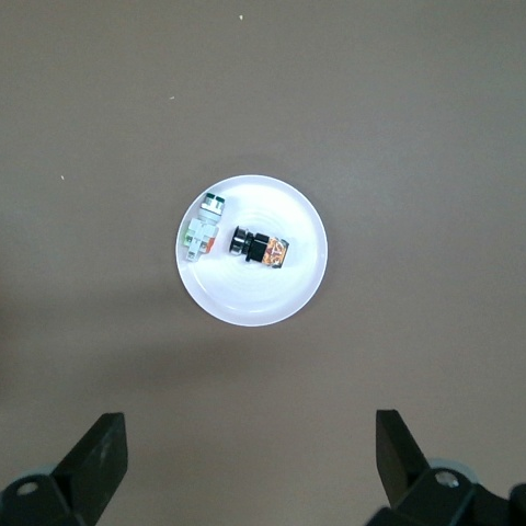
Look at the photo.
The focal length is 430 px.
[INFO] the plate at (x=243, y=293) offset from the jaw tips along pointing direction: 0.37 m
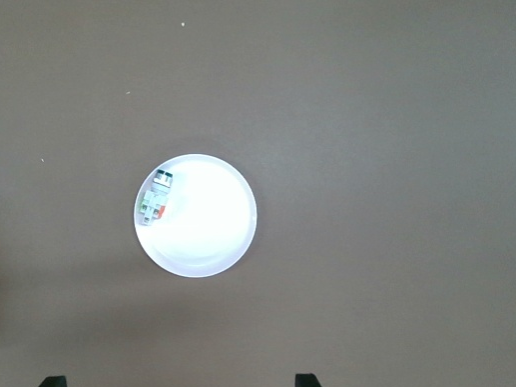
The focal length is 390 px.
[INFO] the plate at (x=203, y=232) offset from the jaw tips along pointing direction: 0.44 m
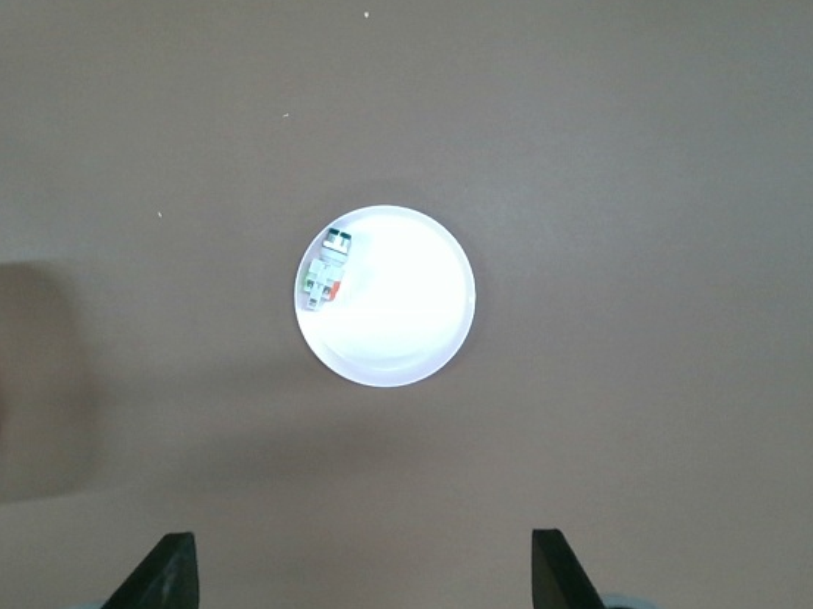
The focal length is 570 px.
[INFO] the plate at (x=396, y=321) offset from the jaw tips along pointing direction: 0.44 m
